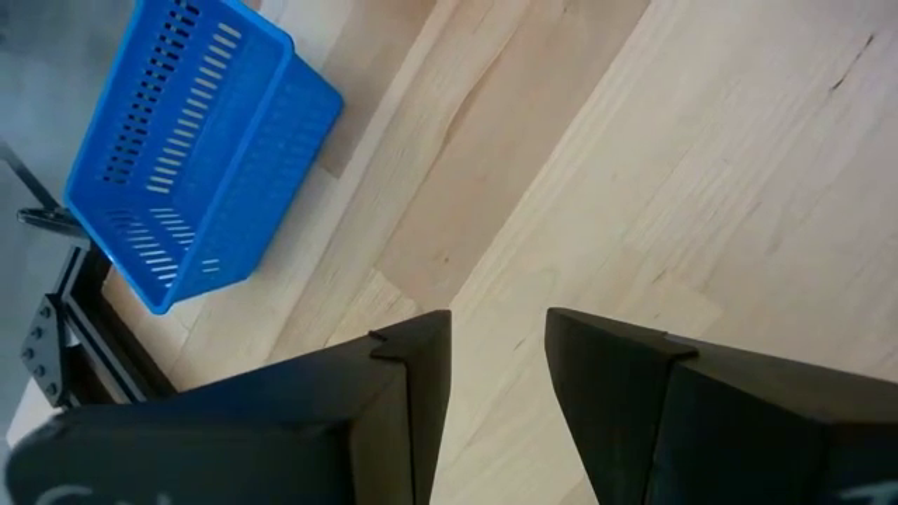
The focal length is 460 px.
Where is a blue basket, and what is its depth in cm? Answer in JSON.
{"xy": [216, 114], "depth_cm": 29.4}
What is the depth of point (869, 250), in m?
0.161
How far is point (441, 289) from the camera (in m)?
0.232
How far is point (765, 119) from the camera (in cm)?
17.4
